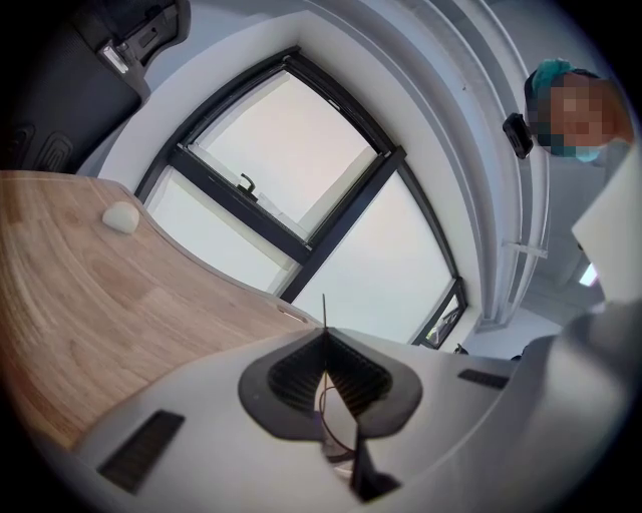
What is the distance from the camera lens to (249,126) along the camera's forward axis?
21.39 inches

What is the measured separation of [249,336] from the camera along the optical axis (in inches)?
9.22

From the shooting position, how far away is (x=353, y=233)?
0.865 meters

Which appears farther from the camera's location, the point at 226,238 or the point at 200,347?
the point at 226,238

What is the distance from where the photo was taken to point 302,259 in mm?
736

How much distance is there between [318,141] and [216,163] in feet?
1.664

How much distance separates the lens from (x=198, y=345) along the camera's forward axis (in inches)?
5.77

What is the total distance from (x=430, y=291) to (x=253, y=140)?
181.6cm

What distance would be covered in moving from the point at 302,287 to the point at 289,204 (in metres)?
0.410

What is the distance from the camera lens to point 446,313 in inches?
66.59

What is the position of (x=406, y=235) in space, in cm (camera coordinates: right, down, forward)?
(61.7, -15.0, 100.9)

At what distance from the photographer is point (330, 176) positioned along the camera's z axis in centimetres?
73.6

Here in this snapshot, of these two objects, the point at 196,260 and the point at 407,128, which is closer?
the point at 196,260

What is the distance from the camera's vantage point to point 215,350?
0.528 ft

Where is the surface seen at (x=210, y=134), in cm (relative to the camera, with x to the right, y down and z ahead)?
(-51.7, -56.7, 49.1)

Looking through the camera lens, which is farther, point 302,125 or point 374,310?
point 374,310

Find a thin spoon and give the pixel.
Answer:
(324, 313)

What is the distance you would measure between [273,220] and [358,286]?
2.172 ft
